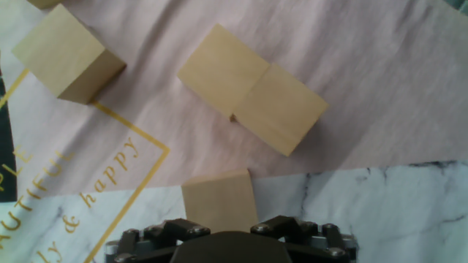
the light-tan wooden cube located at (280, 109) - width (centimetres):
6.0
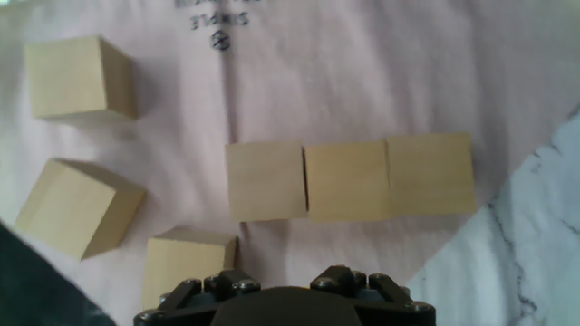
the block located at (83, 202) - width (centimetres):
7.9
